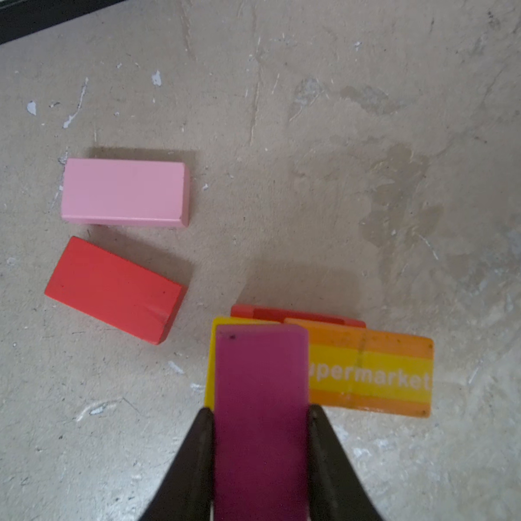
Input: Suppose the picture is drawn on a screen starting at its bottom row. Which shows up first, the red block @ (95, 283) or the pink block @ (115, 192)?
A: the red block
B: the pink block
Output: A: the red block
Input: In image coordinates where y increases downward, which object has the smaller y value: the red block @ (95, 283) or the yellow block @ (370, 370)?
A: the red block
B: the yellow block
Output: A: the red block
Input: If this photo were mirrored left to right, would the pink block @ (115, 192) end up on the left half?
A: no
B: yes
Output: A: no
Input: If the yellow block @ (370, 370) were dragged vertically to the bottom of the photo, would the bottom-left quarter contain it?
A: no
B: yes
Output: A: no
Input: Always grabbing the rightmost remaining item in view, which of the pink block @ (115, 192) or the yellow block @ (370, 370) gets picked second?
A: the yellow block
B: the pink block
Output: B: the pink block
